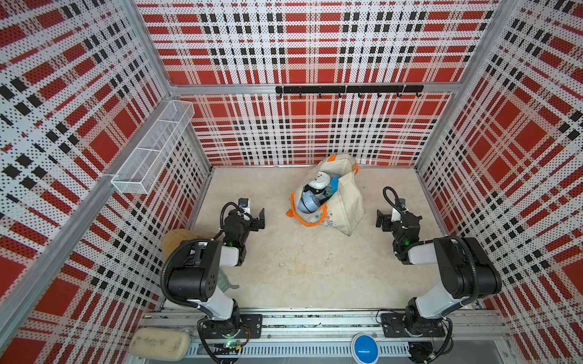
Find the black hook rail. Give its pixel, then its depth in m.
(357, 88), 0.885 m
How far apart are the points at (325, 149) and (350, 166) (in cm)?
27.2
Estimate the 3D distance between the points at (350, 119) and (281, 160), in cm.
43.9
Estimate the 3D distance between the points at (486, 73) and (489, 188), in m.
0.418
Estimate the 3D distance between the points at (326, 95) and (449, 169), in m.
0.654
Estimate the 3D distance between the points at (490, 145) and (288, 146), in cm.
85.3
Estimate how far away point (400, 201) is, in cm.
80.6
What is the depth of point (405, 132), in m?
1.112
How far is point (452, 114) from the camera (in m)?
0.977
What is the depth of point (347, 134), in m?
1.140
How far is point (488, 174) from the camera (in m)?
0.806
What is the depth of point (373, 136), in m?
1.147
